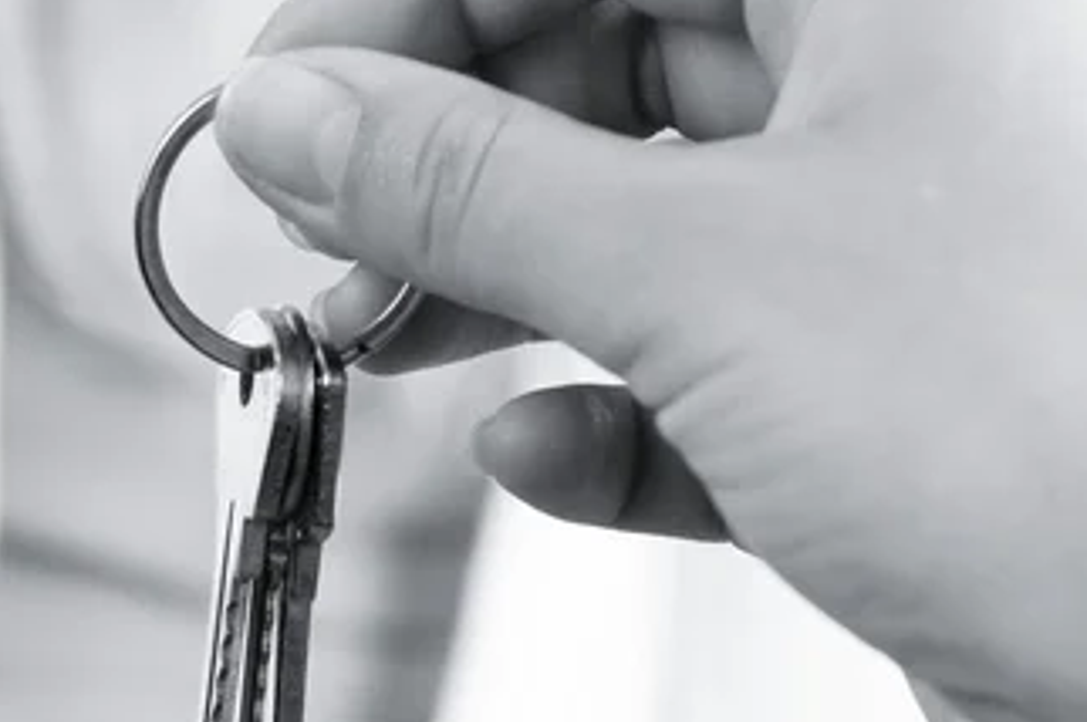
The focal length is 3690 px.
The physical width of the key ring at (180, 305) comes out to 1in.
Seen from the camera, the bunch of key at (264, 581) lies at a depth of 14in.
A string stretched from the key ring at (180, 305) to the bunch of key at (264, 581) would measure 1in.
